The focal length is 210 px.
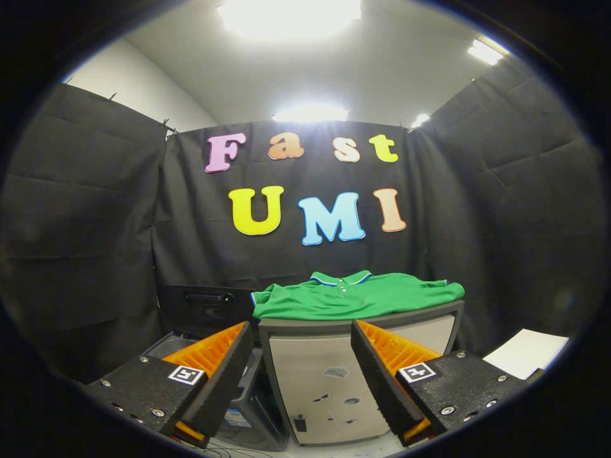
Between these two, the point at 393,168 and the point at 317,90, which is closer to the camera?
the point at 393,168

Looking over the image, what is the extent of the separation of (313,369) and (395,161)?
1340 millimetres

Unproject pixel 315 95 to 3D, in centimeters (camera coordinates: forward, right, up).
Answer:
(215.4, 12.4, 198.6)

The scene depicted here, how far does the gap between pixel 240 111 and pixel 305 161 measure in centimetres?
209.1

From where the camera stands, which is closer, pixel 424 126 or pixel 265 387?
pixel 265 387

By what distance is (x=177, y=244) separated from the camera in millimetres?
996

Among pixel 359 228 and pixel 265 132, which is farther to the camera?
pixel 265 132

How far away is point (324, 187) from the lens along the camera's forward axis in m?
1.187

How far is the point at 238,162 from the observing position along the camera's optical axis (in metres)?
1.201

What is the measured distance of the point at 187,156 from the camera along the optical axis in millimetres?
1126

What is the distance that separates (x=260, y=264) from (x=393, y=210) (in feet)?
2.720

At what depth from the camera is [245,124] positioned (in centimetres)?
125.8

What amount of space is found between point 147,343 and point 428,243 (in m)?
1.668

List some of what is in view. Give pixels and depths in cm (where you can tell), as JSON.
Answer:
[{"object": "dark raised lid", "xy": [207, 308], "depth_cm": 56.6}, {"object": "green polo shirt", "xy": [354, 298], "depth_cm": 37.9}, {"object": "black cloth wall", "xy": [83, 242]}, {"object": "washing machine", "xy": [191, 334], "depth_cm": 56.5}, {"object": "pale cabinet", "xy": [332, 375], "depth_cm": 30.8}]

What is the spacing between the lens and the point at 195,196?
3.605ft

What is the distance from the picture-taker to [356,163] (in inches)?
47.91

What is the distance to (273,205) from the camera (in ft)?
3.876

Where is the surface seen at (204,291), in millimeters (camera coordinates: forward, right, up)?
(571, -317, -222)
